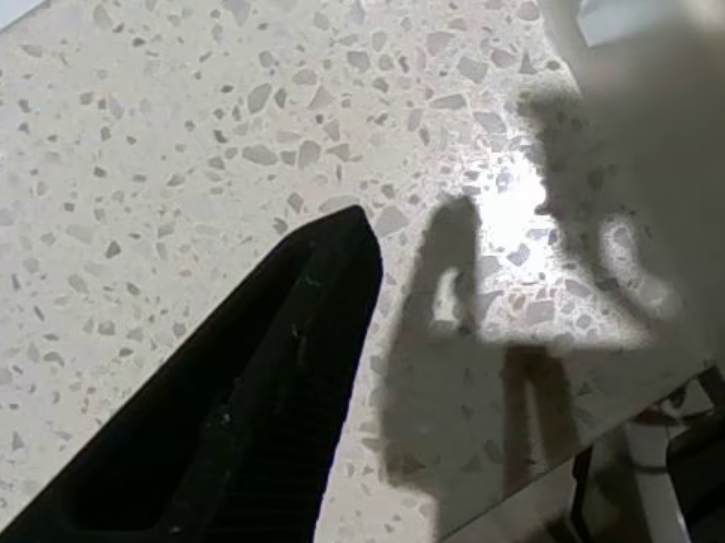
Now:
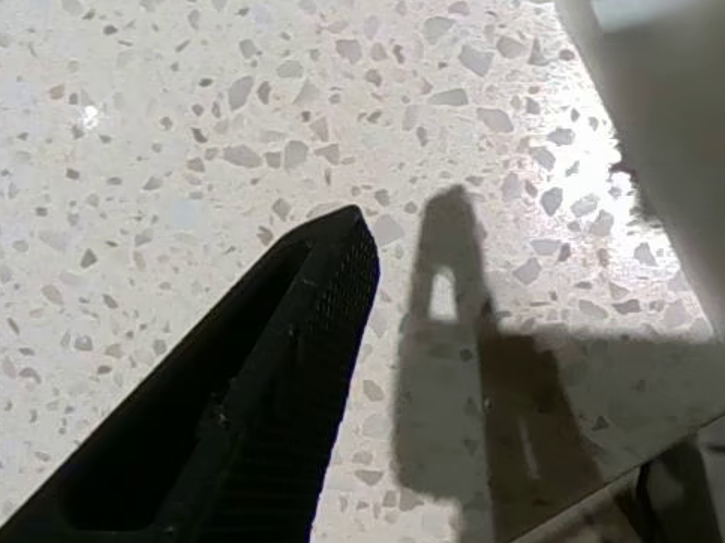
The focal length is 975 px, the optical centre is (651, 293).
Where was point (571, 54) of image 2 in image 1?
[557, 64]
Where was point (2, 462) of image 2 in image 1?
[24, 443]
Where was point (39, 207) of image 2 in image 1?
[67, 202]
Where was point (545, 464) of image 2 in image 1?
[536, 426]
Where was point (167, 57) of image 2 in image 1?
[191, 67]
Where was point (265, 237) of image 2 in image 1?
[280, 227]
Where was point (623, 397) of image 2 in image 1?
[605, 364]
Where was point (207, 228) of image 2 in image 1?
[224, 221]
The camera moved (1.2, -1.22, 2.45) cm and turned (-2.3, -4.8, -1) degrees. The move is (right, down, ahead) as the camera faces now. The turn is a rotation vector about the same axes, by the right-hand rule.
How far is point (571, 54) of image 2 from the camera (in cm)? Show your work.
Match in image 1: (557, 64)
Lens distortion: small
With the camera's turn undone = (557, 64) rotated by (2.3, 4.8, 1) degrees = (643, 22)
Disparity in x = 643 − 571 = 72 px
Pixels from centre = 643 − 651 = -8 px
Depth = (focal length × move right − pixels from centre × move ahead) / disparity = (975 × 1.2 − (-8) × 2.45) / 72 = (1170 − (-19.6)) / 72 = 1189.6 / 72 = 16.5 cm
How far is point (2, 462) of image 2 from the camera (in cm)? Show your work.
Match in image 1: (24, 443)
Lens distortion: too large to triangulate
Depth ≈ 18.5 cm
